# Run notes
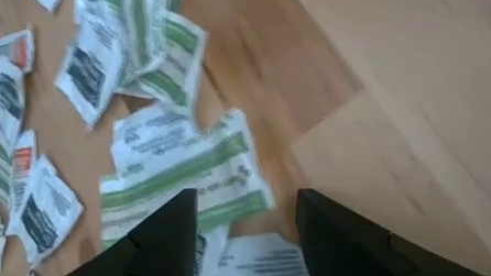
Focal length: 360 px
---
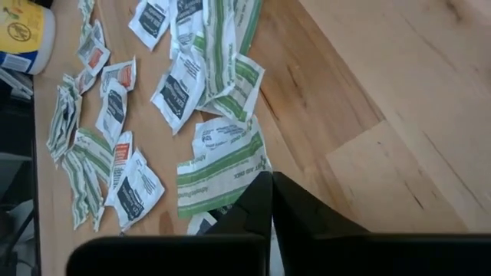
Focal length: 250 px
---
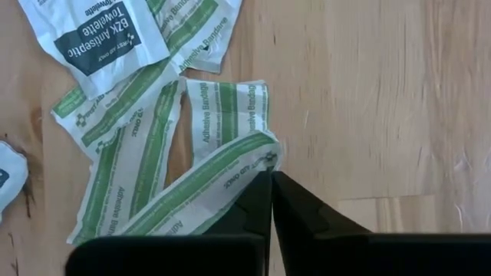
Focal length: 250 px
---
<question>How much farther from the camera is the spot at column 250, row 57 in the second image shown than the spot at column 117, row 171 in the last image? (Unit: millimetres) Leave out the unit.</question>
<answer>37</answer>
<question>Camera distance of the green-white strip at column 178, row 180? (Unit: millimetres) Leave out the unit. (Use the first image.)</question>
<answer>135</answer>
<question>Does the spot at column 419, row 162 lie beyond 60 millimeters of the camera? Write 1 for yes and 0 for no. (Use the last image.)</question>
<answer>1</answer>
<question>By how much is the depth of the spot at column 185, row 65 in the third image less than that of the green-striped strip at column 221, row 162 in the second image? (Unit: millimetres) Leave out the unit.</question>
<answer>36</answer>
